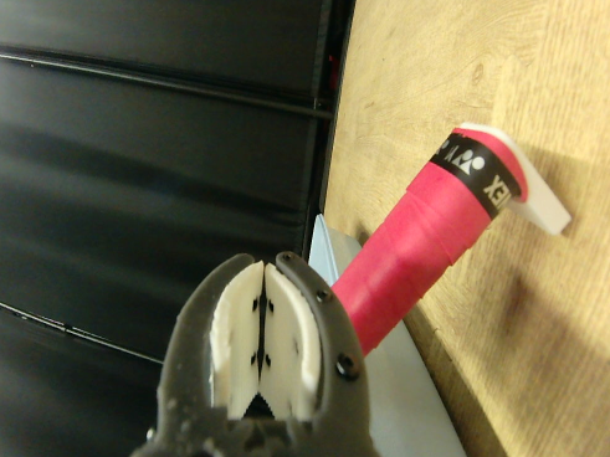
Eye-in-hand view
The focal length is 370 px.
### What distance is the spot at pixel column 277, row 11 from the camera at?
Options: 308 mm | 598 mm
598 mm

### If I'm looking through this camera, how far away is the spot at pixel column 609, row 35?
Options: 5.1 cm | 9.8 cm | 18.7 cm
9.8 cm

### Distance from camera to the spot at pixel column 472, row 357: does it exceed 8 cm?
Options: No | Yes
Yes

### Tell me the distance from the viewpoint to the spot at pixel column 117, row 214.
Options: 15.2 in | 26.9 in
26.9 in

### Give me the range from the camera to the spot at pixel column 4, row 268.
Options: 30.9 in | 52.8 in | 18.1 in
30.9 in

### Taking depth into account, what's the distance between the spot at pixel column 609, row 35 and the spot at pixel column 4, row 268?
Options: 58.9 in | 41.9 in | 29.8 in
41.9 in

